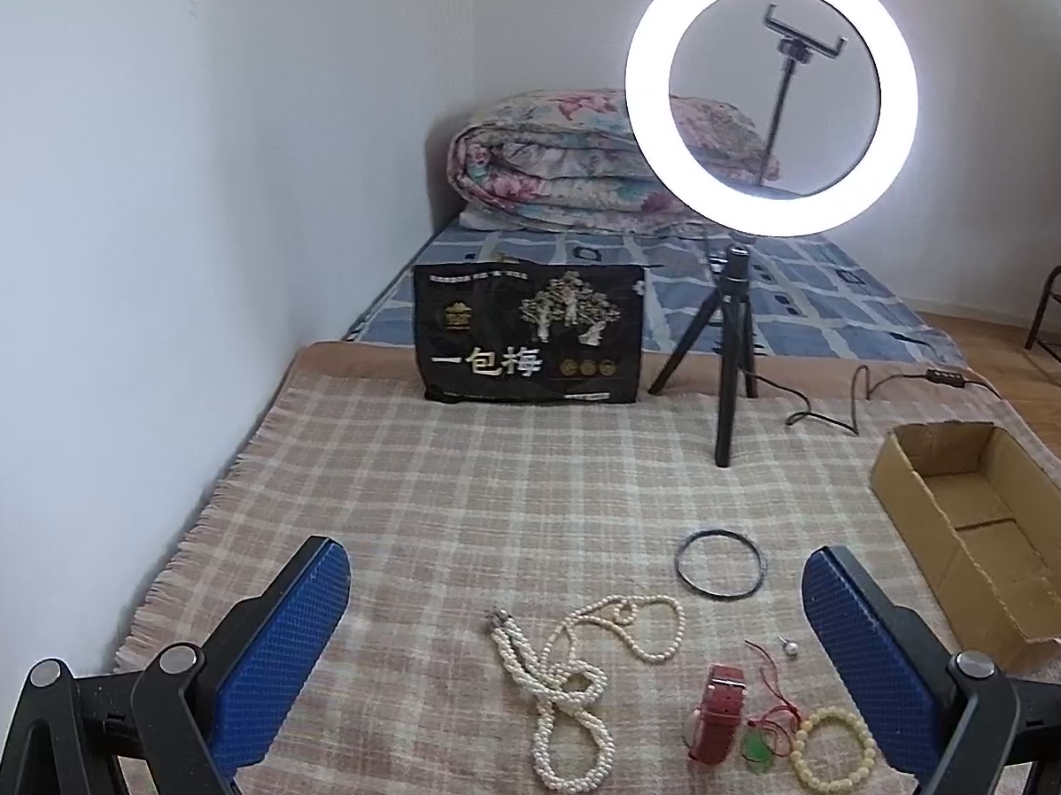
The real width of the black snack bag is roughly 14.5 cm.
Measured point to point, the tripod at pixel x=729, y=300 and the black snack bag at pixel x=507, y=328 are 22.1 cm apart.
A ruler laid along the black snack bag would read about 23.3 cm.
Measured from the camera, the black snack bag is 55.0 cm away.
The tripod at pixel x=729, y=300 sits 49.8 cm from the camera.
